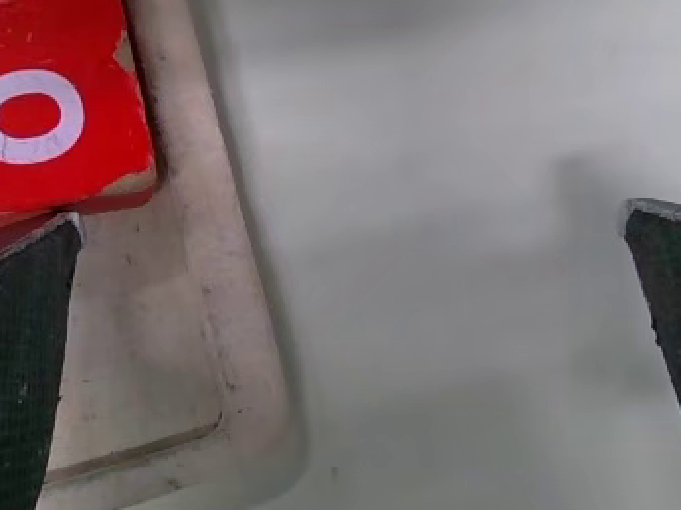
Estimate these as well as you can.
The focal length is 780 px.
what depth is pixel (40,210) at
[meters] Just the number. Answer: 0.103
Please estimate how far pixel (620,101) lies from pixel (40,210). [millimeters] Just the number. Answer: 106
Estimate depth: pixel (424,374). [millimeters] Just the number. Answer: 132
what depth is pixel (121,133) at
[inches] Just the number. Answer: 4.1
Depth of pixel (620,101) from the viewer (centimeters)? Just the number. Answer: 14.8
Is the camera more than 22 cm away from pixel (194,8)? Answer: No
